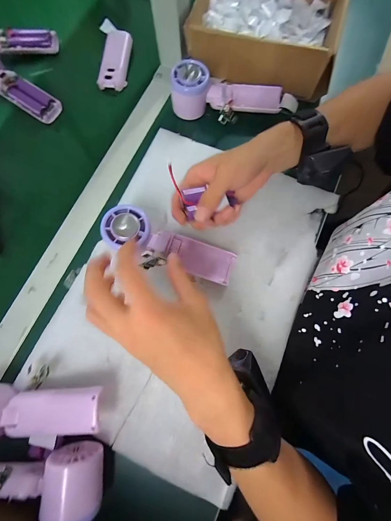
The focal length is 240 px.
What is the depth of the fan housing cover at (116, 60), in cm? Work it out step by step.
Edges: (119, 30), (111, 89)
Physical span ≈ 10.3 cm
Span in the image = √((119 − 111)² + (89 − 30)²) = 60 px
Distance = focal length × physical span / span in the image = 240 × 10.3 / 60 = 41.2 cm
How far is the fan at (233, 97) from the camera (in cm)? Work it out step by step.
Edges: (171, 70), (296, 110)
Physical span ≈ 19.8 cm
Span in the image = √((296 − 171)² + (110 − 70)²) = 131 px
Distance = focal length × physical span / span in the image = 240 × 19.8 / 131 = 36.3 cm
